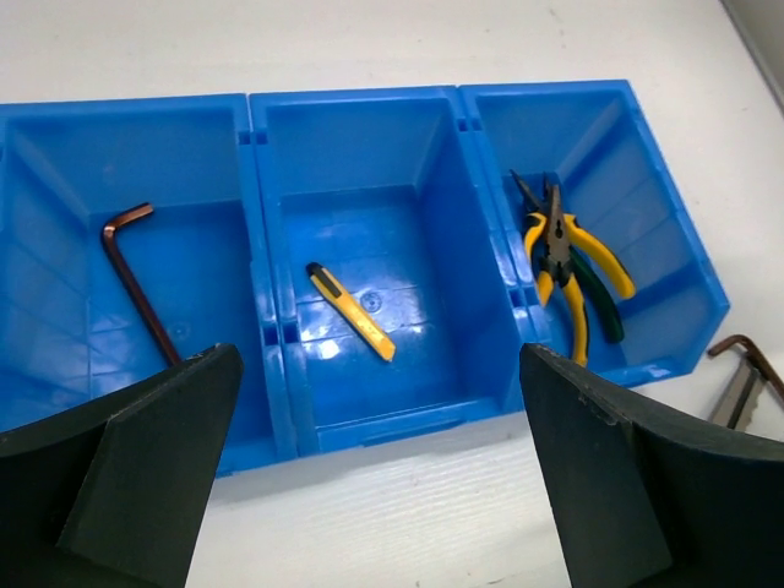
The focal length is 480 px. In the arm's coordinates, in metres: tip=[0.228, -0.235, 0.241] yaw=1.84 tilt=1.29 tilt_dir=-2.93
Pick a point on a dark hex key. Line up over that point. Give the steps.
Dark hex key: pixel (132, 284)
Spot straight below the gripper: (338, 429)
Gap right in the picture ~ -0.158 m
Gap up in the picture ~ 0.110 m
Picture right, in the arm's axes = (cos(yaw), sin(yaw)) = (cos(1.84), sin(1.84)) = (-0.266, 0.964)
Picture up, in the arm's axes = (-sin(yaw), cos(yaw)) = (-0.964, -0.266)
Move = gap right * picture right + gap up * picture up = -0.158 * (-0.266, 0.964) + 0.110 * (-0.964, -0.266) = (-0.064, -0.182) m
Target = tip + move = (0.228, -0.235) + (-0.064, -0.182) = (0.164, -0.417) m
Length of the move = sqrt((-0.064)**2 + (-0.182)**2) = 0.193 m
Already lined up (within 0.02 m)? 0.193 >= 0.02, so no
